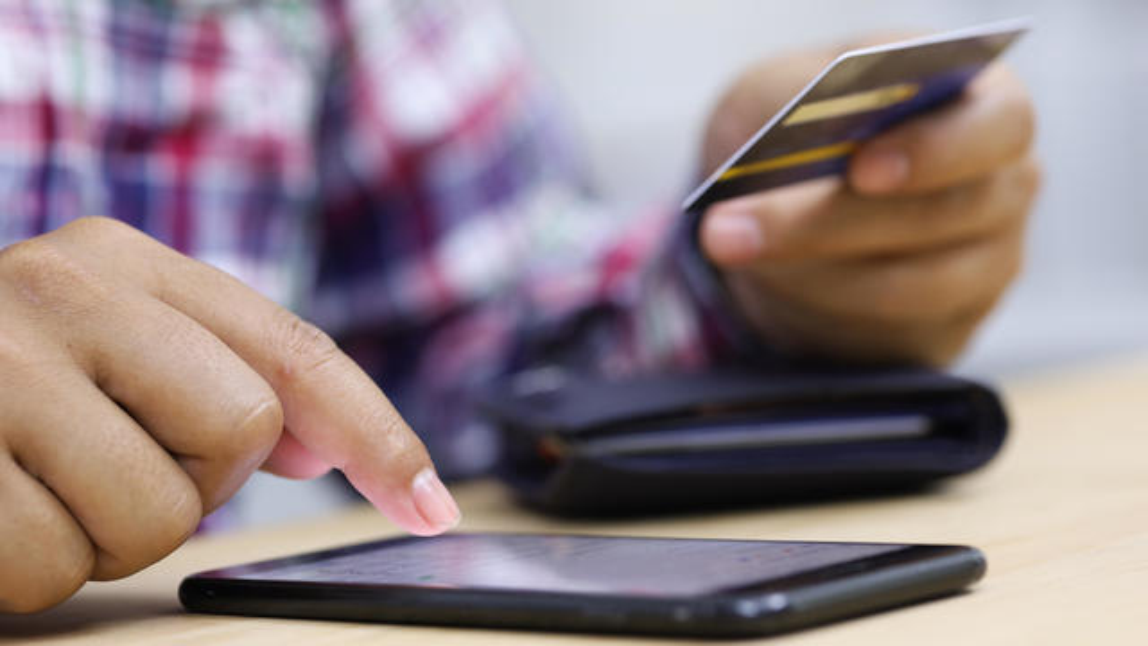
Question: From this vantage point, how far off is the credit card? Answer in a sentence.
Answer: The distance from the camera to the credit card comes out to 44.5 centimetres.

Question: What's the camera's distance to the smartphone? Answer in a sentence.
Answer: The smartphone sits 34.4 centimetres from the camera.

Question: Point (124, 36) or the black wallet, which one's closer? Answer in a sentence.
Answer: Between the black wallet and point (124, 36), the one that comes first in depth is the black wallet.

